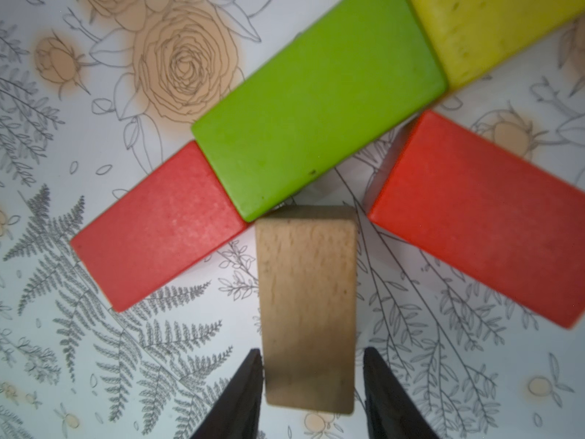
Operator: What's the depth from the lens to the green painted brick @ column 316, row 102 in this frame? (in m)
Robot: 0.063 metres.
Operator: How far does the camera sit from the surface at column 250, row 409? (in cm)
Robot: 7.8 centimetres.
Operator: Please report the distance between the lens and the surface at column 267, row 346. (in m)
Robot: 0.078 metres.
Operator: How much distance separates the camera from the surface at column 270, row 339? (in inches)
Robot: 3.1 inches.
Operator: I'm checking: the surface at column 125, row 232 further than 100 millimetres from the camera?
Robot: No.
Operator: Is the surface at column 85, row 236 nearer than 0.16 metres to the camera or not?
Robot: Yes.
